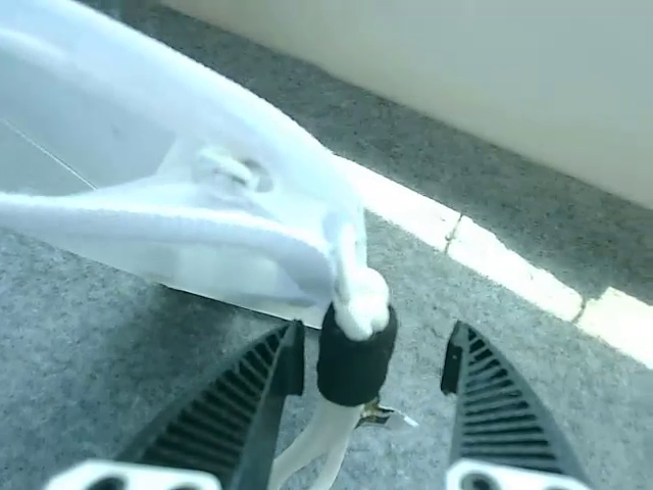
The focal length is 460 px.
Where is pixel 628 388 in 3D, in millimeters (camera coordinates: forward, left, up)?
(268, -168, -83)

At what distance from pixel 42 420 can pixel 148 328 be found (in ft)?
0.214

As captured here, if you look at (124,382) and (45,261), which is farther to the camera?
(45,261)

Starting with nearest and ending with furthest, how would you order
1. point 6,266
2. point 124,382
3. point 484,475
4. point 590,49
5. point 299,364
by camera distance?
point 484,475 → point 299,364 → point 124,382 → point 6,266 → point 590,49

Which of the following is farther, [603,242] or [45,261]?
[603,242]

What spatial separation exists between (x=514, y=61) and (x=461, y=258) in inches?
6.56

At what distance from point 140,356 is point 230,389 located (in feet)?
0.590

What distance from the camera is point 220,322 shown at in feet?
0.886

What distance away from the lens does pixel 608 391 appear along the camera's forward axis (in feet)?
0.871

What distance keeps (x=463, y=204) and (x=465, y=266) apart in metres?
0.061

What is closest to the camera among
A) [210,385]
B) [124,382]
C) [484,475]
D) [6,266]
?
[484,475]

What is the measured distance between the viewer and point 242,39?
485 mm

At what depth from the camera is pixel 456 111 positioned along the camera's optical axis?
41.5cm

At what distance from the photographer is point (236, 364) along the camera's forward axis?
0.344 feet

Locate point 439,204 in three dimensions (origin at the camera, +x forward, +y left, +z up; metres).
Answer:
(0.353, -0.077, 0.031)

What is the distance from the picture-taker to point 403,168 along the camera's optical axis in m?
0.376

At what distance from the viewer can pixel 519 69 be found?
36.3cm

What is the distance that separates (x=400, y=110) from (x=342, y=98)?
0.056 m

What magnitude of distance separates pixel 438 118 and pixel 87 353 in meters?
0.339

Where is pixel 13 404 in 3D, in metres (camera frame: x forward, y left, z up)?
(0.230, 0.163, -0.080)

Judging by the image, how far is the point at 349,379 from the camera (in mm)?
128

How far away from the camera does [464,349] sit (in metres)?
0.118

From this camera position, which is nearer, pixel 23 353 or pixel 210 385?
pixel 210 385
